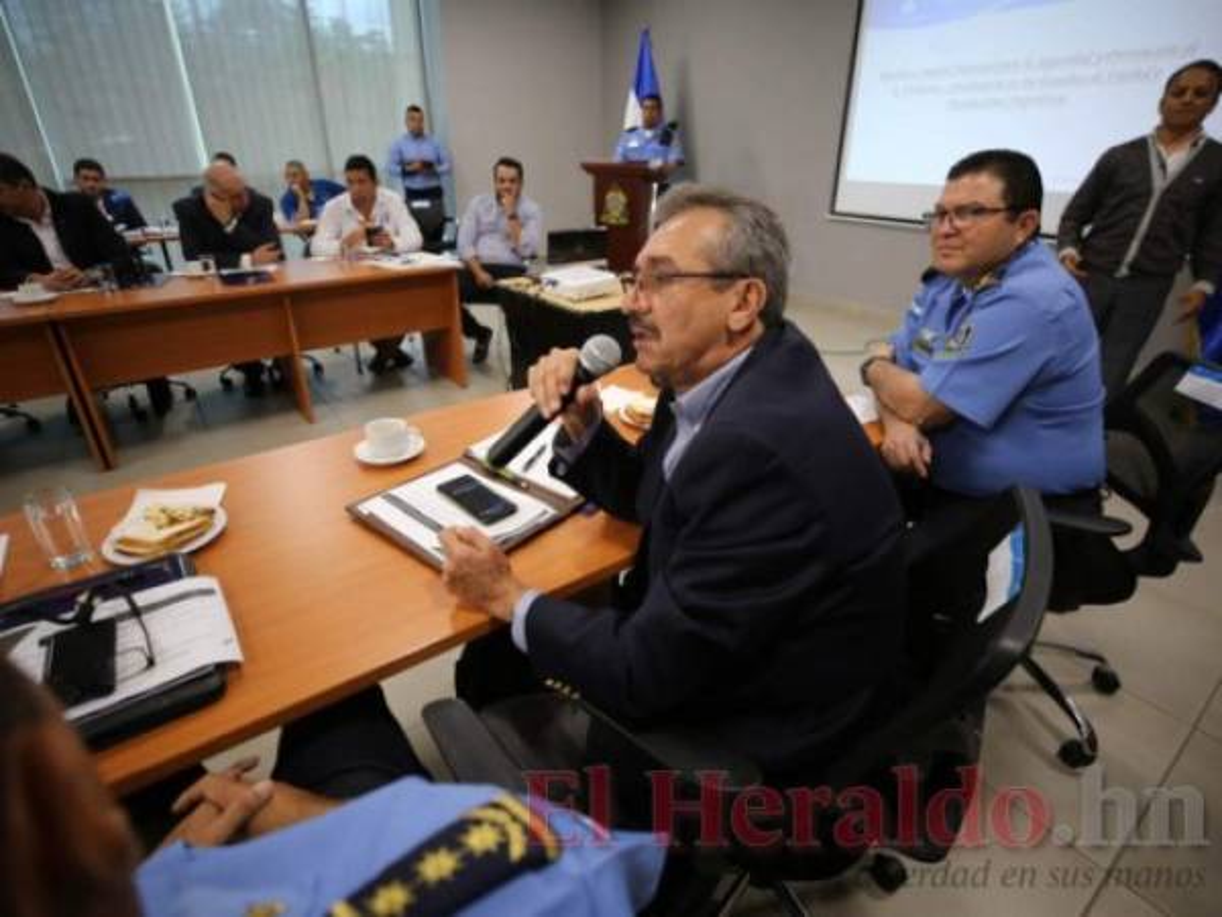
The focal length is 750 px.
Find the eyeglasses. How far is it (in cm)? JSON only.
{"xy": [669, 278], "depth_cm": 94.2}
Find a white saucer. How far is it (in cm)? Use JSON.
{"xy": [182, 549], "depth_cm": 101.2}
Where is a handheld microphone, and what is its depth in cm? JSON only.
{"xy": [532, 416], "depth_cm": 111.4}
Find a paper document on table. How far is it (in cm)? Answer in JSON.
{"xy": [442, 512], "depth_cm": 108.7}
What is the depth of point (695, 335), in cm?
94.2
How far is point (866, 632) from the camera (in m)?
0.856
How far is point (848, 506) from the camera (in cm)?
81.1
